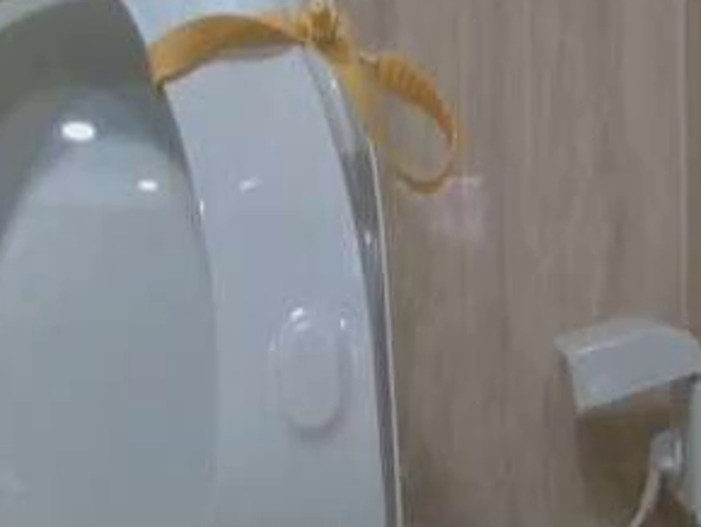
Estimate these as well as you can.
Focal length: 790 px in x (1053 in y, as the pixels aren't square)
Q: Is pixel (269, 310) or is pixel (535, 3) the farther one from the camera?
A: pixel (535, 3)
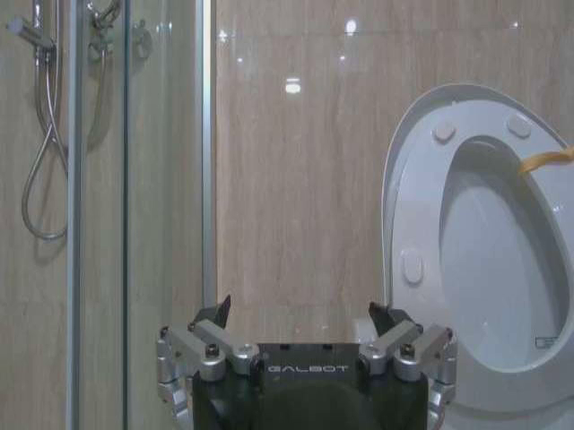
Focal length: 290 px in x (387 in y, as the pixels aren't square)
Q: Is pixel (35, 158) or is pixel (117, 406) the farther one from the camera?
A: pixel (35, 158)
